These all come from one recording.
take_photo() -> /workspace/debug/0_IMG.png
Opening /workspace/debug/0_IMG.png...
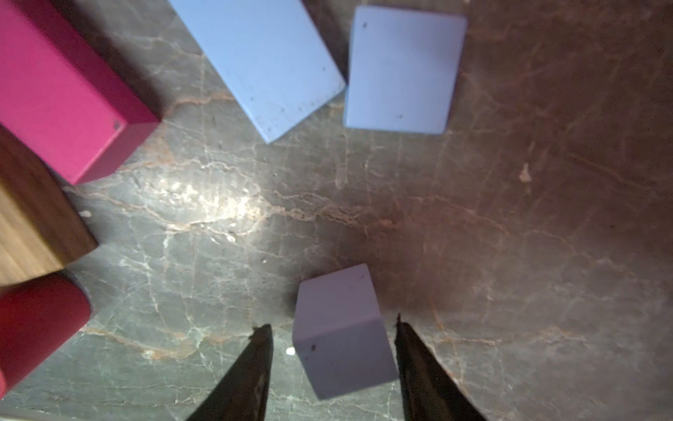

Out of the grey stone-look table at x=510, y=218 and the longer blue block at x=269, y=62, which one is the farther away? The grey stone-look table
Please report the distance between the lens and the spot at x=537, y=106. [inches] About 3.3 inches
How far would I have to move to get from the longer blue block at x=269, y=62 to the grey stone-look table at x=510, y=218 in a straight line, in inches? About 4.1 inches
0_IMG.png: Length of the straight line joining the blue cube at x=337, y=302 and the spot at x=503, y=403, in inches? About 5.2 inches
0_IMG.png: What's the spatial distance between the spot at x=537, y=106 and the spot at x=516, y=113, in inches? About 0.3 inches
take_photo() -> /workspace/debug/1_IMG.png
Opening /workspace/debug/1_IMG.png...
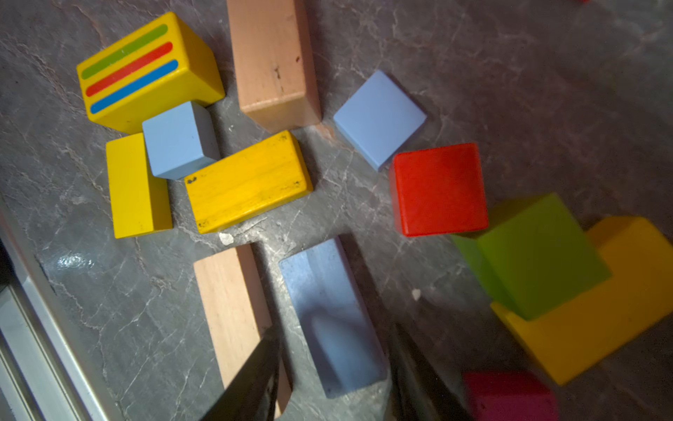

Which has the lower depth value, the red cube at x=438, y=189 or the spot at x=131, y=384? The red cube at x=438, y=189
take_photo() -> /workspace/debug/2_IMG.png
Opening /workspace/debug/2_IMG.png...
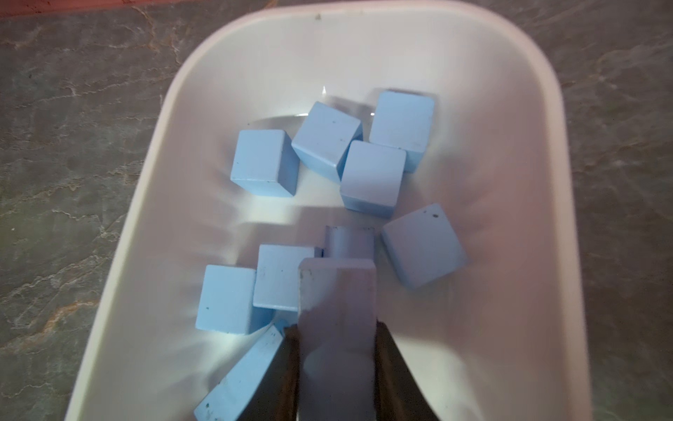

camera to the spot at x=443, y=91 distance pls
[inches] About 5.0 inches
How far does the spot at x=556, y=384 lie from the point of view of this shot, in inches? About 2.7 inches
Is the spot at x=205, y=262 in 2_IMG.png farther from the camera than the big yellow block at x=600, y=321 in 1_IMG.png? Yep
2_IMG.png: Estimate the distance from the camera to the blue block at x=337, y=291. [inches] About 3.3 inches
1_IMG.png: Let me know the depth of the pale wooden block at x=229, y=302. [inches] About 4.4 inches
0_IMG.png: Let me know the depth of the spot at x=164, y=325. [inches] About 4.3 inches
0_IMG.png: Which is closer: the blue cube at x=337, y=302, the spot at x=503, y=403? The blue cube at x=337, y=302
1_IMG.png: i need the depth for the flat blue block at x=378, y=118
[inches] About 4.1 inches
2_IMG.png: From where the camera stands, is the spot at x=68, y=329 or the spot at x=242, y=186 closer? The spot at x=242, y=186
